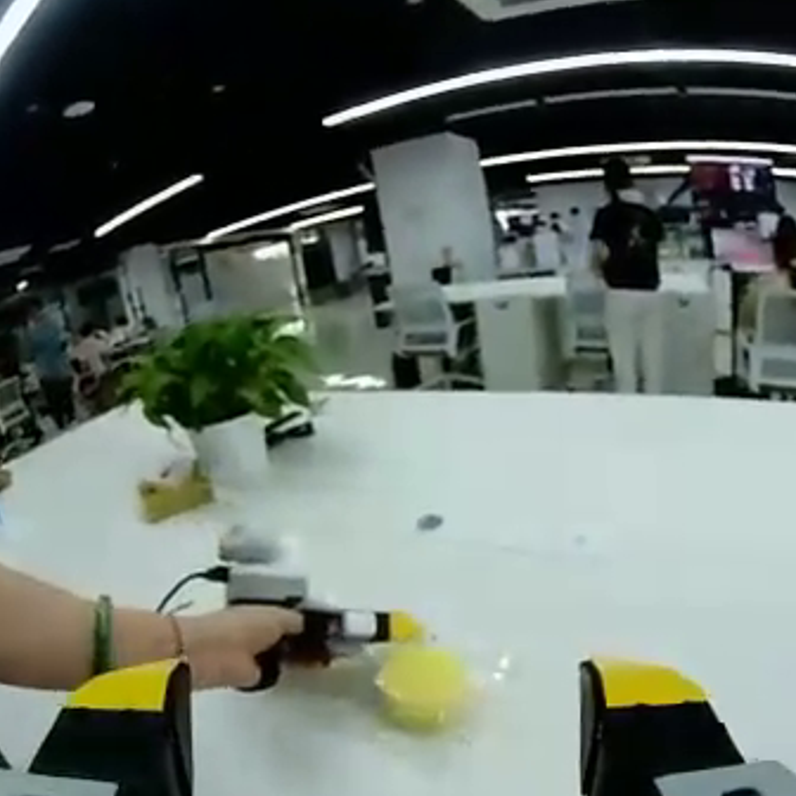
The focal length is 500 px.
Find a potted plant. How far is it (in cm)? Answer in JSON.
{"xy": [228, 373], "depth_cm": 86.8}
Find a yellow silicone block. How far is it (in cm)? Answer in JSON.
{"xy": [422, 681], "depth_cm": 38.9}
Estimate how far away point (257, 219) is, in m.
5.437
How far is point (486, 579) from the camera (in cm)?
56.0
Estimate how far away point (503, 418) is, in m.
1.032
